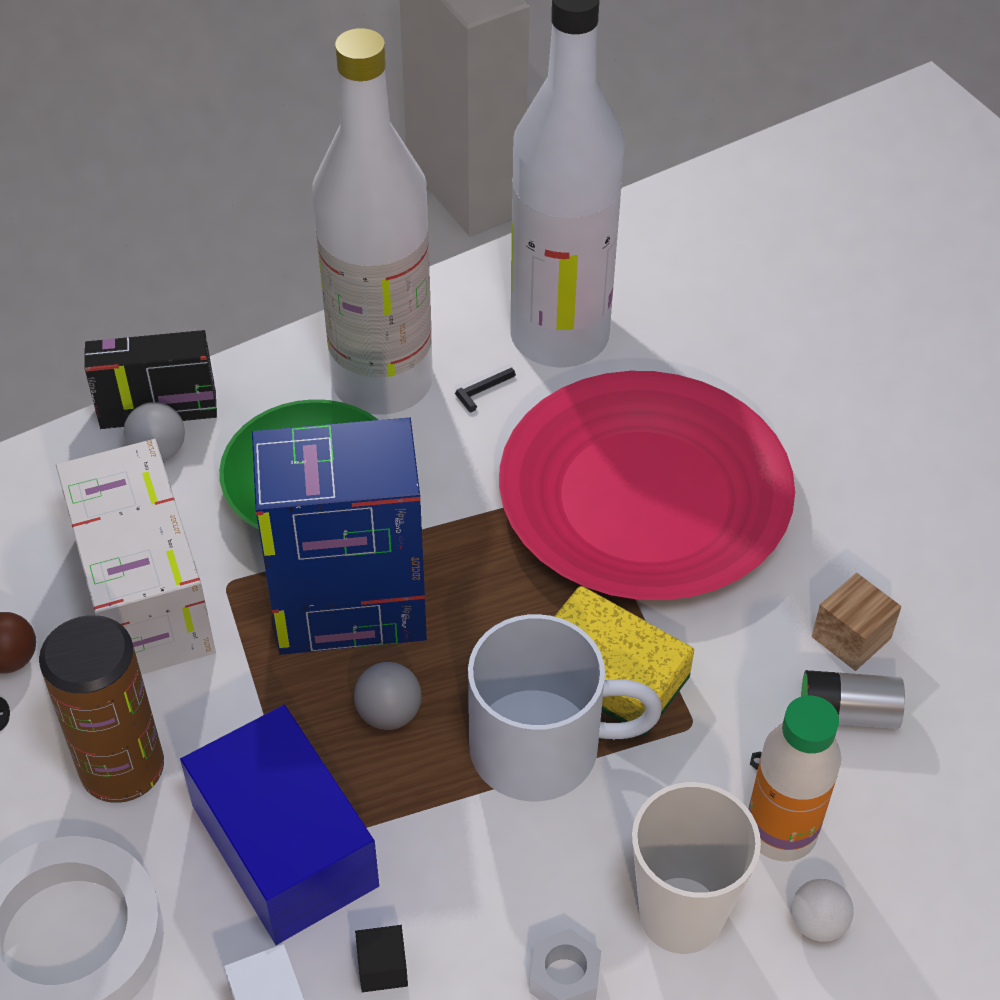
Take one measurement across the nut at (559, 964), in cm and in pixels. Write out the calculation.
Actual size ≈ 3.8 cm
Endpoints: (532, 963), (599, 967)
Size in pixels = √((599 - 532)² + (967 - 963)²) = 67 px
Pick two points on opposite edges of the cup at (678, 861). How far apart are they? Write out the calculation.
Actual size ≈ 6.6 cm
Endpoints: (632, 836), (739, 893)
Size in pixels = √((739 - 632)² + (893 - 836)²) = 121 px
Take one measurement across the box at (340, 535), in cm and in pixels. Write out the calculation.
Actual size ≈ 9.7 cm
Endpoints: (261, 543), (421, 528)
Size in pixels = √((421 - 261)² + (543 - 528)²) = 161 px
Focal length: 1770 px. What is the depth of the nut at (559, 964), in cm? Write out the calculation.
Distance from the camera = focal length × actual size / size in pixels = 1770 × 3.8 / 67 = 100.4 cm
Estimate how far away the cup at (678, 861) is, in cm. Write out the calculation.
Distance from the camera = focal length × actual size / size in pixels = 1770 × 6.6 / 121 = 96.5 cm
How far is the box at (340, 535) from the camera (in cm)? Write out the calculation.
Distance from the camera = focal length × actual size / size in pixels = 1770 × 9.7 / 161 = 106.6 cm
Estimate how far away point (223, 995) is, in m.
1.017
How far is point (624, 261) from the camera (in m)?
1.397
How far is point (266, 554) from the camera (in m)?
1.076
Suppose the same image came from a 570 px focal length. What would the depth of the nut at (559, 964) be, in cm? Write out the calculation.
Distance from the camera = focal length × actual size / size in pixels = 570 × 3.8 / 67 = 32.3 cm
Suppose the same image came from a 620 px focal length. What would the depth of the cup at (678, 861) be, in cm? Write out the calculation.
Distance from the camera = focal length × actual size / size in pixels = 620 × 6.6 / 121 = 33.8 cm
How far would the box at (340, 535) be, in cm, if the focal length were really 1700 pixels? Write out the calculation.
Distance from the camera = focal length × actual size / size in pixels = 1700 × 9.7 / 161 = 102.4 cm
